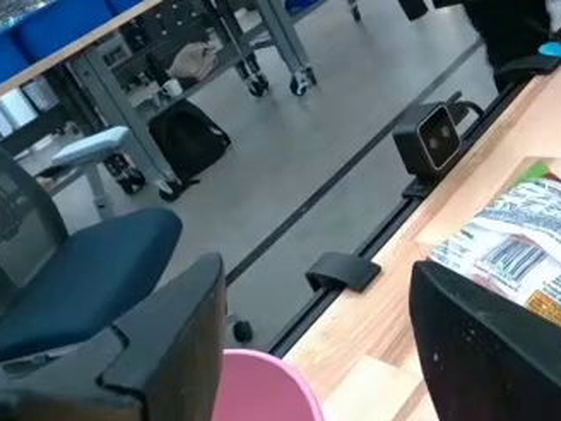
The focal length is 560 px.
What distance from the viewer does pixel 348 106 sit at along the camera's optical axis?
3.043m

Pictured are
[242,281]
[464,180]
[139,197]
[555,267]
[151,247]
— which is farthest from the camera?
[139,197]

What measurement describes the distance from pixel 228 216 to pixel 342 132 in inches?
28.33

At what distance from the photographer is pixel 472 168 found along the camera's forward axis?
452 mm

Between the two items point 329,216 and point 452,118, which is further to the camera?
point 329,216

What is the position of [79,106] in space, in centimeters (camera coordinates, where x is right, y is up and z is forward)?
(-109.8, 56.7, 299.2)

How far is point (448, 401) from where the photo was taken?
0.091 m

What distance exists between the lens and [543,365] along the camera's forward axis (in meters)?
0.067

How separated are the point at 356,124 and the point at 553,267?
2580 mm

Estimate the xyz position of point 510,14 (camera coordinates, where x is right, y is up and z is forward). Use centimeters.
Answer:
(34.5, 29.4, 82.4)

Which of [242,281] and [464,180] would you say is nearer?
[464,180]

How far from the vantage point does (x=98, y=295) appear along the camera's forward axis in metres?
1.112

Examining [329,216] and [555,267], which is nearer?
[555,267]

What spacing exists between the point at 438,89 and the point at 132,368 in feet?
9.235

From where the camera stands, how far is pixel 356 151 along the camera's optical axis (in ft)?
8.312

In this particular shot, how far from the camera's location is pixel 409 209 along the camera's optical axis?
1.457 feet

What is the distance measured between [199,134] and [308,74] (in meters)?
0.817

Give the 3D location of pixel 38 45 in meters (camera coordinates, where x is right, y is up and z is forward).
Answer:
(-1.074, 0.734, 2.410)

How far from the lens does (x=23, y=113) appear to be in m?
3.314

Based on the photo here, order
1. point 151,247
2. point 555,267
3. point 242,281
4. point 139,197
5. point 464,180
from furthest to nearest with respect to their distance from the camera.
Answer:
point 139,197 → point 242,281 → point 151,247 → point 464,180 → point 555,267

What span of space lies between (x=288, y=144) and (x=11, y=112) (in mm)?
1709

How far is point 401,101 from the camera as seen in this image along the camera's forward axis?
9.119ft

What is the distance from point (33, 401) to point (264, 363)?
0.236 meters
